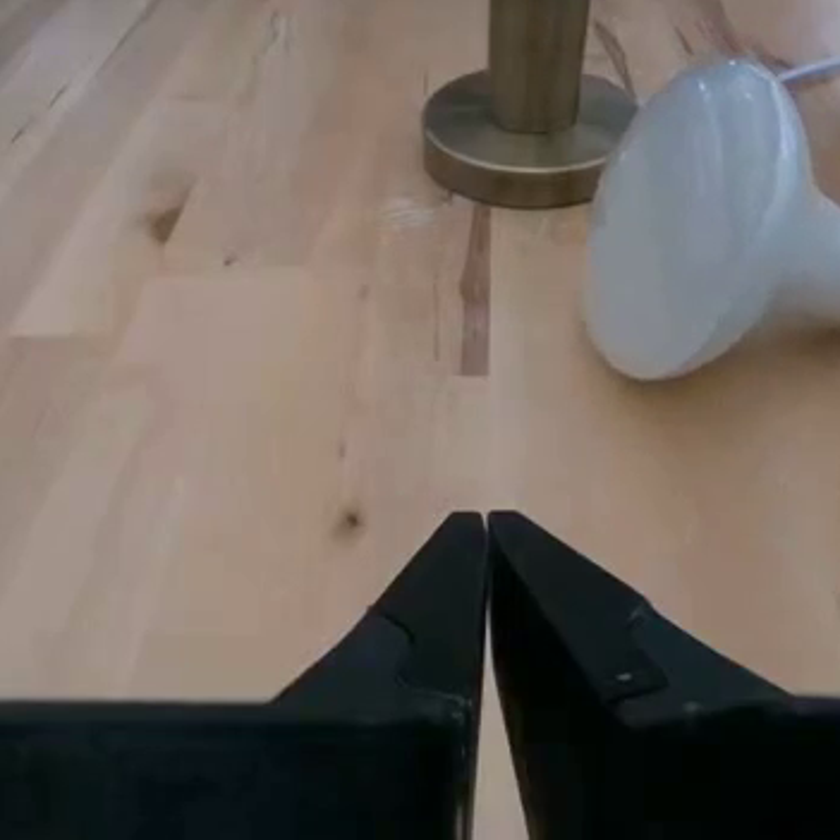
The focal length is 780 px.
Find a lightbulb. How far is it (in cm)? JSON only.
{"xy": [726, 250], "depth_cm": 20.2}
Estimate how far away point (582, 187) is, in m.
0.322
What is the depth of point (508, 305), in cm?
28.4
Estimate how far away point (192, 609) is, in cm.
20.7
